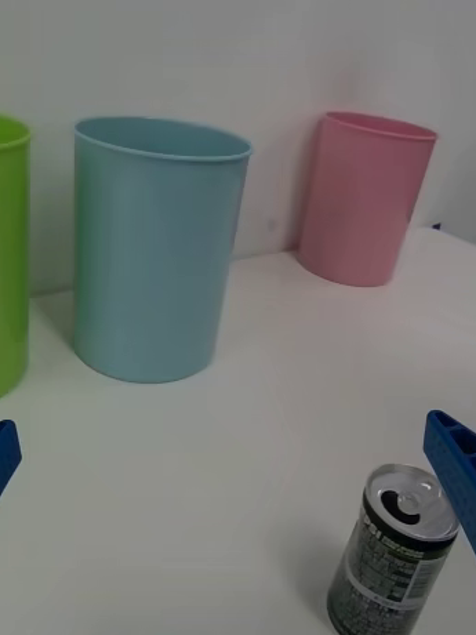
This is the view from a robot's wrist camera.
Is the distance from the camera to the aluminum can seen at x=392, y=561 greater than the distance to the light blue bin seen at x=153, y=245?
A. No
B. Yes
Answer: A. No
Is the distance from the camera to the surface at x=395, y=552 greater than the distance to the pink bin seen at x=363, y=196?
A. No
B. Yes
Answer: A. No
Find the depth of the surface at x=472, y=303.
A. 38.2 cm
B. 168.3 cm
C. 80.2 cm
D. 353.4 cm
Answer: C. 80.2 cm
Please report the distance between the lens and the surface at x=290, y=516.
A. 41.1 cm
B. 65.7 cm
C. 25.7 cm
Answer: A. 41.1 cm
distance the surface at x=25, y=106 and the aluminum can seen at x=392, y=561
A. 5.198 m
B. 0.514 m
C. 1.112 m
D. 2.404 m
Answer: B. 0.514 m
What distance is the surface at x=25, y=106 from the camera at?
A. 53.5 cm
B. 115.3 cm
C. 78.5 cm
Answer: A. 53.5 cm
